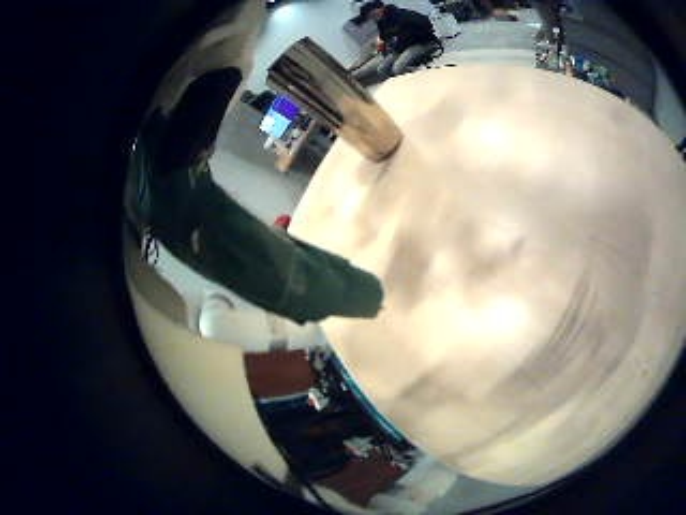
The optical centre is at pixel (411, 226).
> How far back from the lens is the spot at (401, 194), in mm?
Approximately 234 mm.
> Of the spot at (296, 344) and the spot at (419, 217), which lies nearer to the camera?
The spot at (419, 217) is nearer the lens.
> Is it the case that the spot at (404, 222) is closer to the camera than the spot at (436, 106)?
yes
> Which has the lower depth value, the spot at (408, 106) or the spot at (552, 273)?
That would be the spot at (552, 273).
